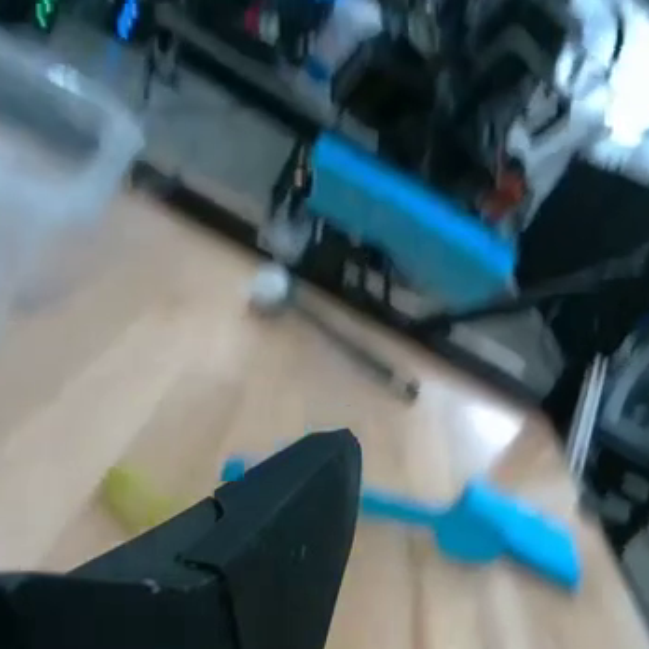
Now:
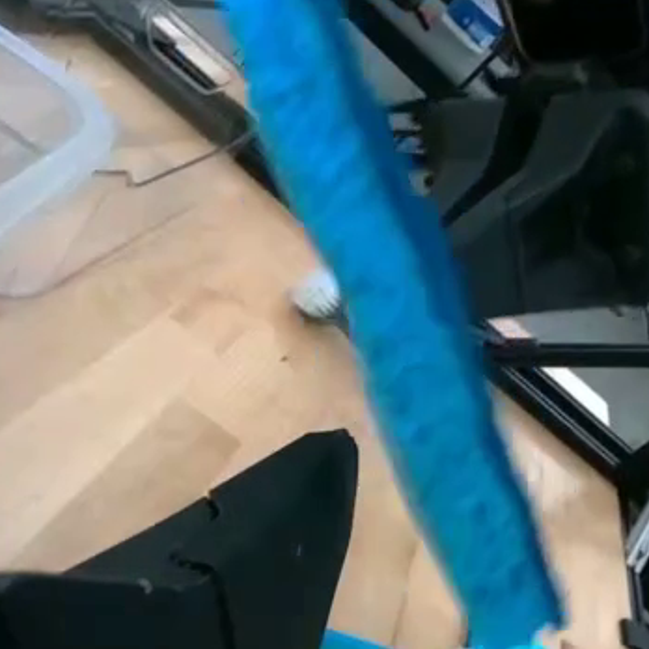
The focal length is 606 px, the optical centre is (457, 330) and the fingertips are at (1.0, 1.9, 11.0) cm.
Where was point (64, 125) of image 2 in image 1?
[86, 148]
